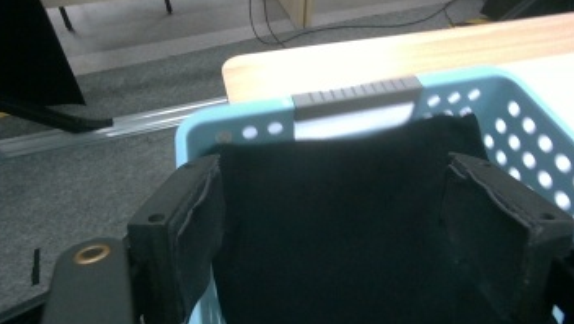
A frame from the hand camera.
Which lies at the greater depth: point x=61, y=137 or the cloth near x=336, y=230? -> point x=61, y=137
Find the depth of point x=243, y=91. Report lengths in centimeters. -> 35.3 cm
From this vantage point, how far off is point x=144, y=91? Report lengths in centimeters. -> 127.5 cm
